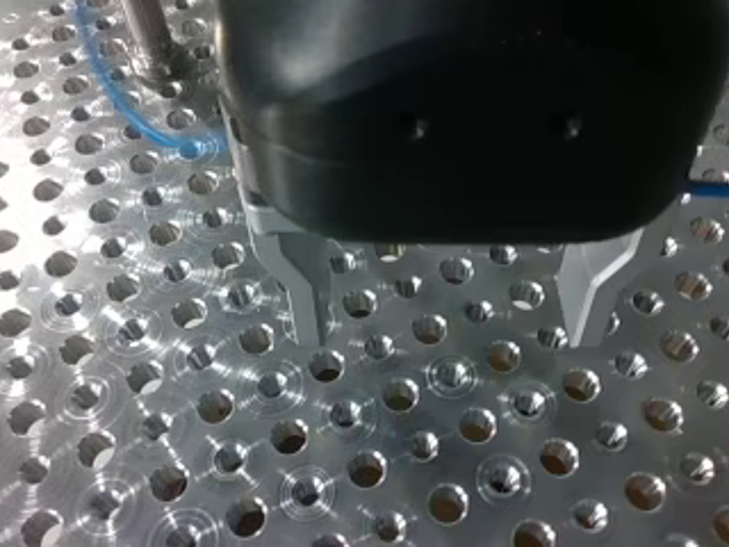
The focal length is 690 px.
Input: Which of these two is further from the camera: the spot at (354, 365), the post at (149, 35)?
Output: The post at (149, 35).
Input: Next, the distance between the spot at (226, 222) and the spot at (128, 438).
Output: ~0.067 m.
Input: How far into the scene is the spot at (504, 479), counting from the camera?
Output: ~0.158 m.
